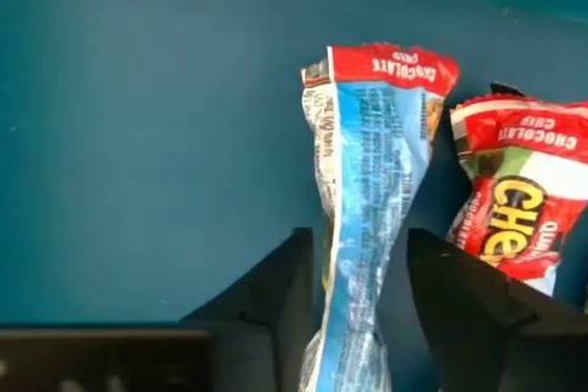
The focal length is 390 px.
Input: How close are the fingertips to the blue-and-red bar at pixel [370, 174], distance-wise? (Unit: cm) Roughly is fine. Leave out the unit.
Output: 3
